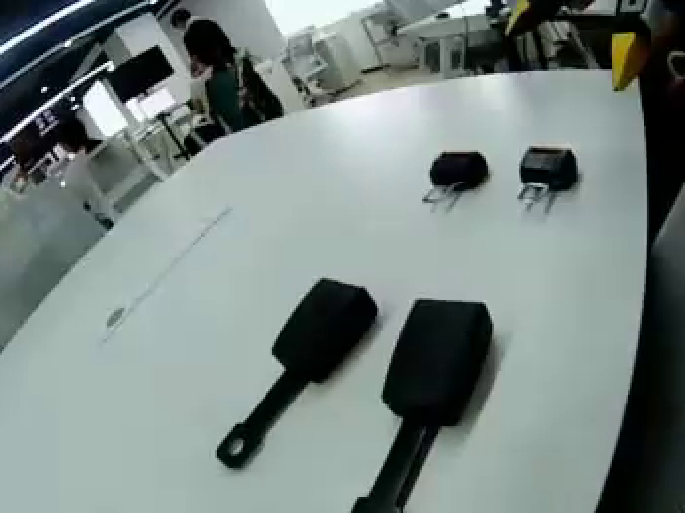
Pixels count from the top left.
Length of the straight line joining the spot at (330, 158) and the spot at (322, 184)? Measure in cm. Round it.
9 cm
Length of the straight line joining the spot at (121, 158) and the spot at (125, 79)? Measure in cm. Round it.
116 cm
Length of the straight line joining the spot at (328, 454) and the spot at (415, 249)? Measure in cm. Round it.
19 cm
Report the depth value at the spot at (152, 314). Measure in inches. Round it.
19 in
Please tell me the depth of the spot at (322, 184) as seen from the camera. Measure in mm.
558 mm
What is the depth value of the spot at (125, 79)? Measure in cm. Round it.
317 cm
